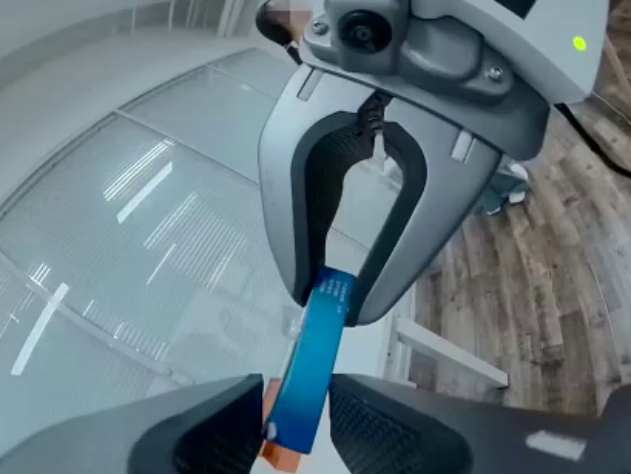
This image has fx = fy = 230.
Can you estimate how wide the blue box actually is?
To fit around the blue box, the fingers should spread 1.9 centimeters.
